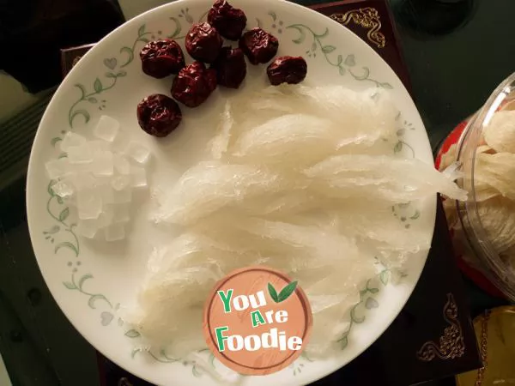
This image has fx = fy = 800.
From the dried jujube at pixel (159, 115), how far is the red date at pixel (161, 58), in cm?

3.3

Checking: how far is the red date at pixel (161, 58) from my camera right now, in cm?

46.2

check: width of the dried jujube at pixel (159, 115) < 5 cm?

yes

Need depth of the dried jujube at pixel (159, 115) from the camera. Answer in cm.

46.1

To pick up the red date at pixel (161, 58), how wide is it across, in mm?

24

